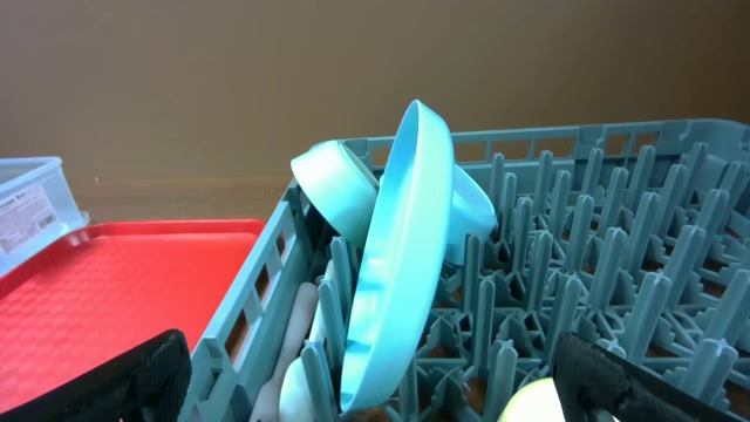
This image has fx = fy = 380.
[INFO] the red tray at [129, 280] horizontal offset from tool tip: Left by 27cm
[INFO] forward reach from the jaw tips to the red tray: 28cm
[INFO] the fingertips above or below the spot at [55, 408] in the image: Above
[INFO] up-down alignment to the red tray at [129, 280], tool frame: Down by 18cm
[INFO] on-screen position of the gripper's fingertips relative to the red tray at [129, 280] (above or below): Below
